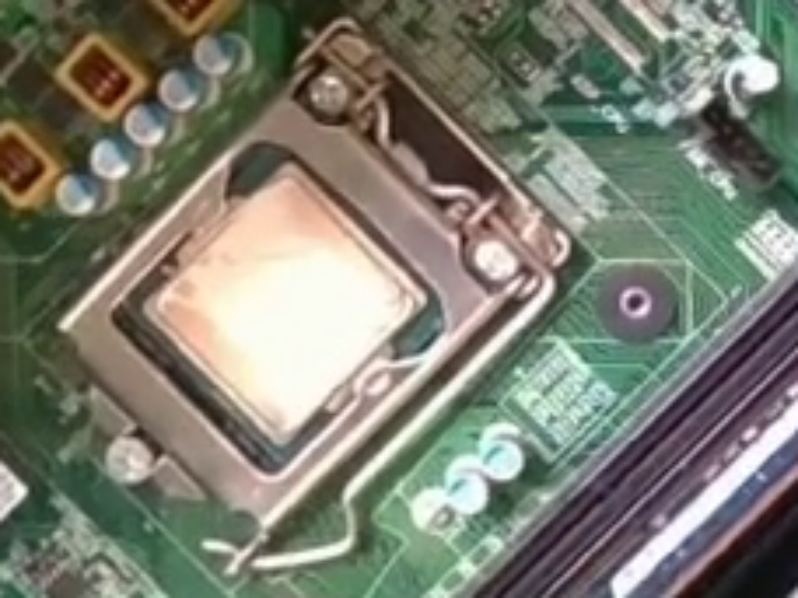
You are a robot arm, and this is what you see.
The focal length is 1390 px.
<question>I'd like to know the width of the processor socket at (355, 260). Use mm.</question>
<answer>67mm</answer>
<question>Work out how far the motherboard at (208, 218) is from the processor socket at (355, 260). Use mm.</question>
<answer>23mm</answer>
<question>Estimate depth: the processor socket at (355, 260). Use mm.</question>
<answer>208mm</answer>
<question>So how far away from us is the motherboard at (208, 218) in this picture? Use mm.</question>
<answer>209mm</answer>
